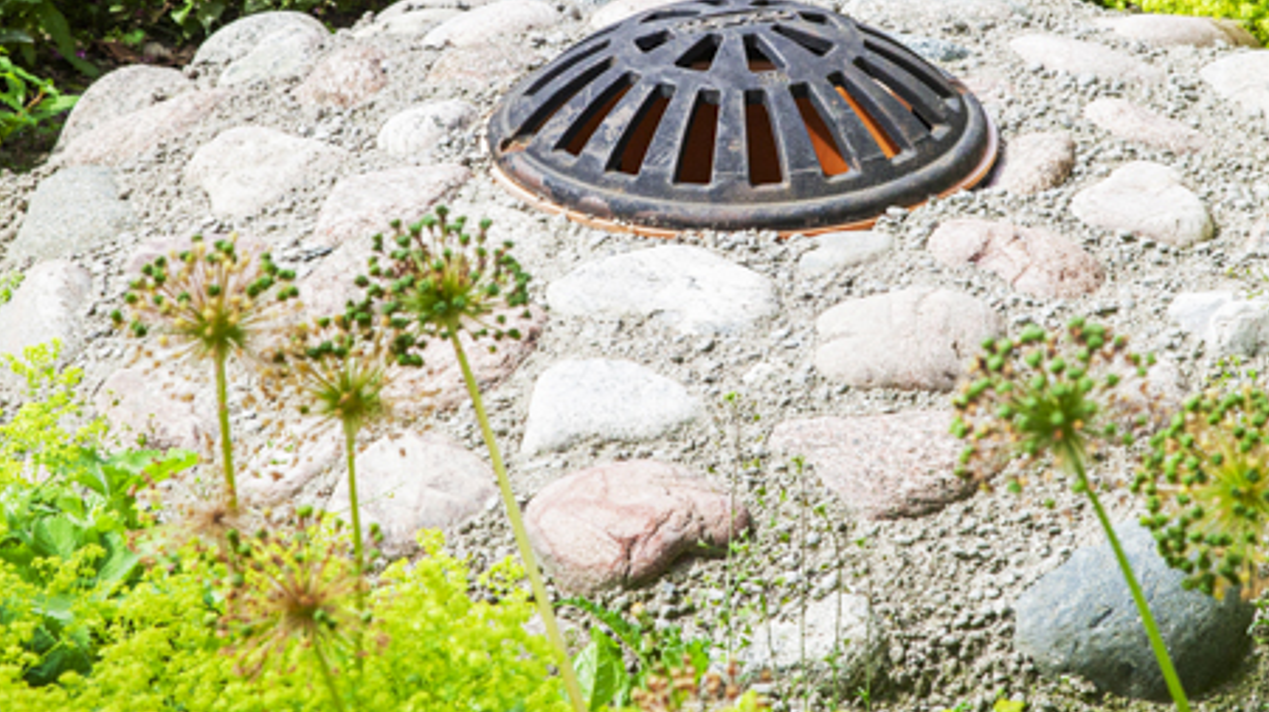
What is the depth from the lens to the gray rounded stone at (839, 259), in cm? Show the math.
Edge pixels: (796, 272), (891, 234)
True size across the view ≈ 19.3 cm
Size in the image = sqrt((891 - 796)^2 + (272 - 234)^2) = 102 px
Focal length ≈ 1940 px
Depth = focal length * true size / size in the image = 1940 * 19.3 / 102 = 367.1 cm
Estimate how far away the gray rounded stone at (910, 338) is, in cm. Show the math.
Edge pixels: (817, 323), (1003, 329)
True size across the view ≈ 32.7 cm
Size in the image = sqrt((1003 - 817)^2 + (329 - 323)^2) = 186 px
Depth = focal length * true size / size in the image = 1940 * 32.7 / 186 = 341.1 cm
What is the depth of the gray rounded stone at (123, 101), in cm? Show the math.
Edge pixels: (58, 146), (190, 81)
True size across the view ≈ 35.1 cm
Size in the image = sqrt((190 - 58)^2 + (146 - 81)^2) = 147 px
Depth = focal length * true size / size in the image = 1940 * 35.1 / 147 = 463.2 cm
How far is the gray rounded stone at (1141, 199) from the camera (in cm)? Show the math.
Edge pixels: (1072, 197), (1214, 231)
True size across the view ≈ 28.8 cm
Size in the image = sqrt((1214 - 1072)^2 + (231 - 197)^2) = 146 px
Depth = focal length * true size / size in the image = 1940 * 28.8 / 146 = 382.7 cm
